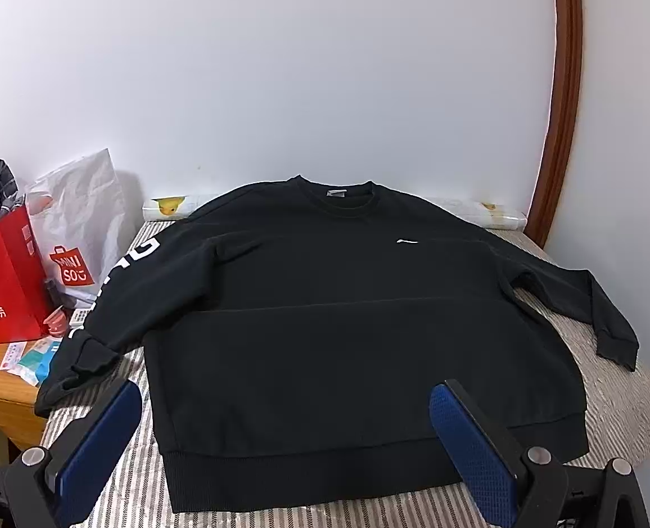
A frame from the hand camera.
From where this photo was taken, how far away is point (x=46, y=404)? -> Somewhere near 26.2 centimeters.
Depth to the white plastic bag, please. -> Estimated at 54.1 centimeters.
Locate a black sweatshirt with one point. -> (x=337, y=331)
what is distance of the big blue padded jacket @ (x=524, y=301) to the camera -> I can't tell, because I don't see any big blue padded jacket.
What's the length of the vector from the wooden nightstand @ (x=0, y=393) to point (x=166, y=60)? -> 74.4 centimeters
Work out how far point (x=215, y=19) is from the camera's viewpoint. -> Around 52.2 centimeters.
